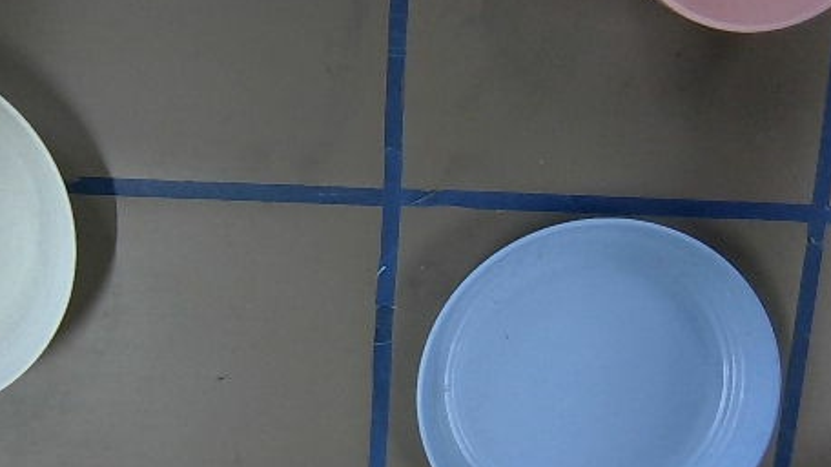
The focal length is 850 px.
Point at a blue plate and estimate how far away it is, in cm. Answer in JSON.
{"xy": [600, 378], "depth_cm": 48.6}
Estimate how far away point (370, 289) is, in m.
0.48
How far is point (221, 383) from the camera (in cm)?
49.2
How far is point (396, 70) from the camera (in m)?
0.46
